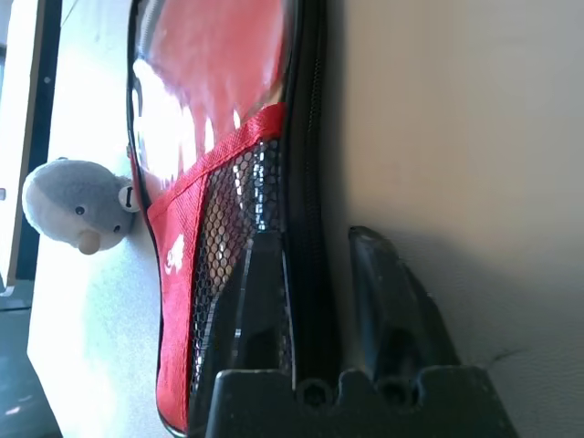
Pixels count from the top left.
closest to cam between point 333,137 and point 497,270?
Point 497,270
The small grey-white plush toy seen at 73,205 vs point 377,293: is the first one farther from the camera?
Yes
Give the depth of point 113,234 relative to the camera. I need it in inches.
11.6 in
At what distance from the camera does point 199,307 appear (inches)?
6.1 in
I need to know: is point 286,231 over 10 in from the camera?
No
quick q: point 254,143 under 7 in from the cam?
Yes
Estimate the distance that separates point 333,137 and the small grey-white plush toy seen at 73,205. I need it in inches.
9.2 in
